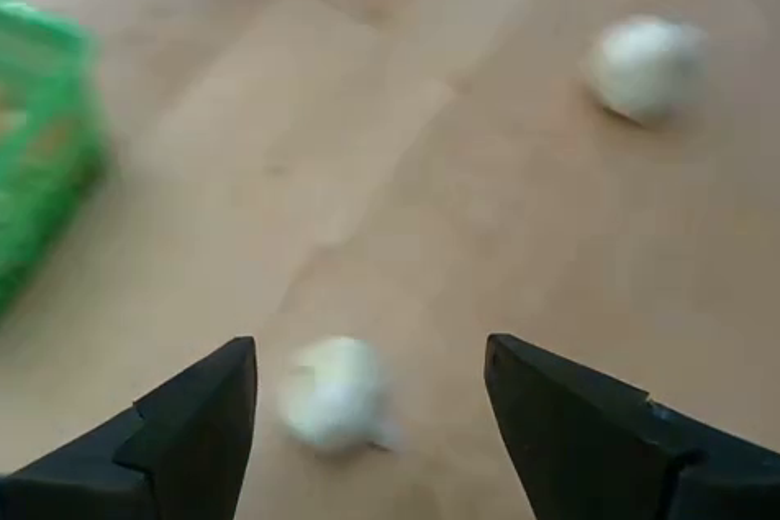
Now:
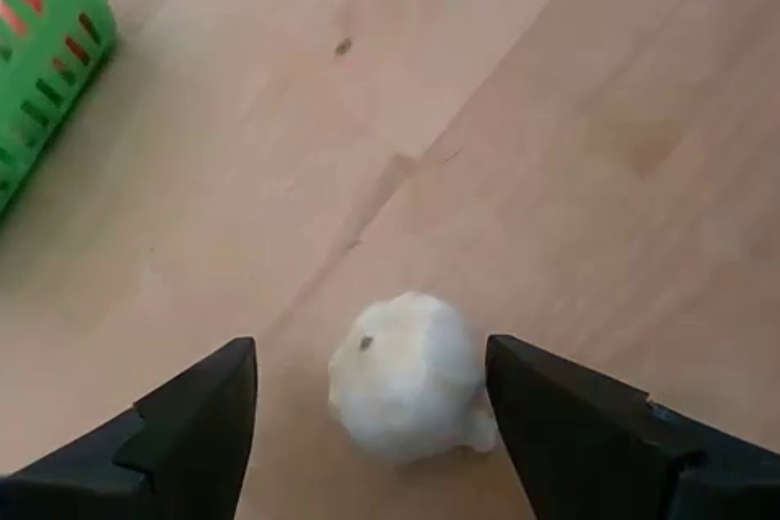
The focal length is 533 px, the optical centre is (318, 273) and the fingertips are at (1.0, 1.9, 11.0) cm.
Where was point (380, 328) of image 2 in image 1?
[317, 360]
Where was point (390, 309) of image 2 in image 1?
[322, 348]
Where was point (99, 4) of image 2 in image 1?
[96, 137]
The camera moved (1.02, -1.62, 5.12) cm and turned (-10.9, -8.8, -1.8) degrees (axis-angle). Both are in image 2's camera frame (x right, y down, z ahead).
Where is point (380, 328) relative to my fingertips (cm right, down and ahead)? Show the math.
Same point in image 1: (317, 360)
Lens distortion: small
With the camera's turn undone = (317, 360) rotated by (10.9, 8.8, 1.8) degrees = (398, 259)
Disparity in y = 259 - 328 = -69 px
Pixels from centre = 259 - 273 = -14 px
Depth = (focal length · move down - pixels from centre · move ahead) / disparity = (533 · (-1.62) - (-14) · 5.12) / (-69) = (-863.46 - (-71.68)) / (-69) = -791.78 / (-69) = 11.5 cm
Right of the camera = (x - centre x) · depth / focal length = (380 - 318) · 11.5 / 533 = 1.3 cm
Down from the camera = (y - centre y) · depth / focal length = (328 - 273) · 11.5 / 533 = 1.2 cm
Offset = (right, down, depth) - fingertips = (1.3, 1.2, 11.5) - (1.0, 1.9, 11.0) = (0.3, -0.7, 0.5) cm
Is that point where the fingertips would close? maybe
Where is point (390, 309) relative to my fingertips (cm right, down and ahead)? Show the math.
Same point in image 1: (322, 348)
Lens distortion: small
With the camera's turn undone = (322, 348) rotated by (10.9, 8.8, 1.8) degrees = (404, 248)
Disparity in y = 248 - 309 = -61 px
Pixels from centre = 248 - 273 = -25 px
Depth = (focal length · move down - pixels from centre · move ahead) / disparity = (533 · (-1.62) - (-25) · 5.12) / (-61) = (-863.46 - (-128)) / (-61) = -735.46 / (-61) = 12.1 cm
Right of the camera = (x - centre x) · depth / focal length = (390 - 318) · 12.1 / 533 = 1.6 cm
Down from the camera = (y - centre y) · depth / focal length = (309 - 273) · 12.1 / 533 = 0.8 cm
Offset = (right, down, depth) - fingertips = (1.6, 0.8, 12.1) - (1.0, 1.9, 11.0) = (0.6, -1.1, 1.1) cm
Is that point where the fingertips would close? maybe
